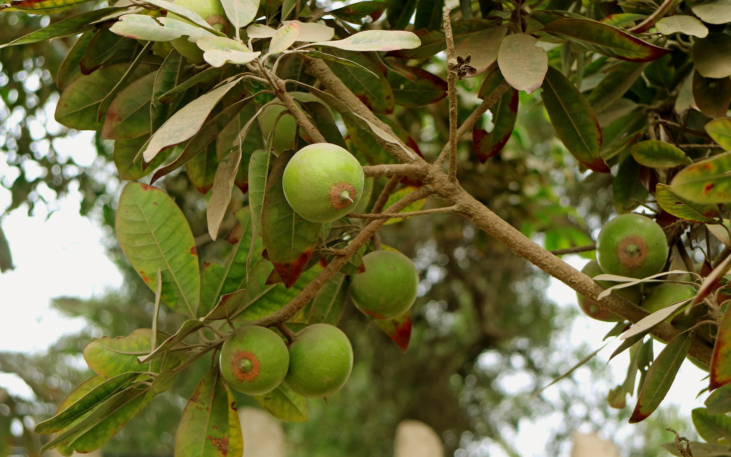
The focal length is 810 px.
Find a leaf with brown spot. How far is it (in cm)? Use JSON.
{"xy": [286, 228], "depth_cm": 44.6}
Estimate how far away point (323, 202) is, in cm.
40.6
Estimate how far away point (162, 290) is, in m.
0.51
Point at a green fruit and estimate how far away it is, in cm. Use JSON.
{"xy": [323, 182], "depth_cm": 40.3}
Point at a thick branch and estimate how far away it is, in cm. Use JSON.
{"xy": [338, 262], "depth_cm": 47.4}
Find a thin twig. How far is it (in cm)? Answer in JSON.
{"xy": [451, 93], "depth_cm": 41.9}
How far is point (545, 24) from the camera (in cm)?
51.9
